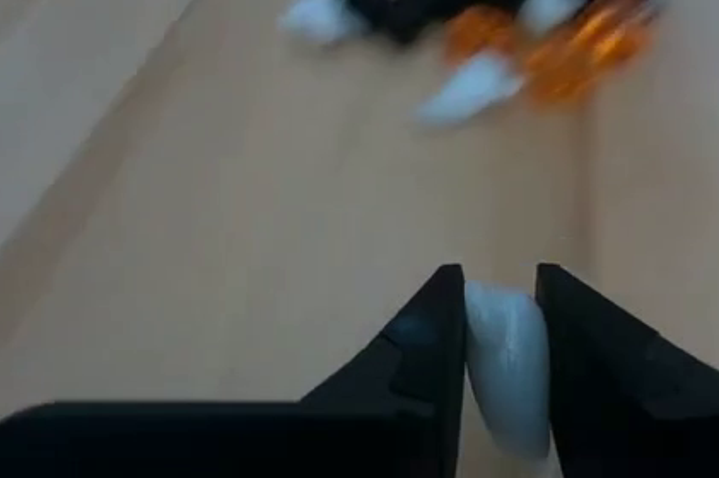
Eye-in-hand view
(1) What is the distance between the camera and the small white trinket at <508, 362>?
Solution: 8.6 centimeters
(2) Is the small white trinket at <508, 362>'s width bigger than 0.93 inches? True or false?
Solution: false
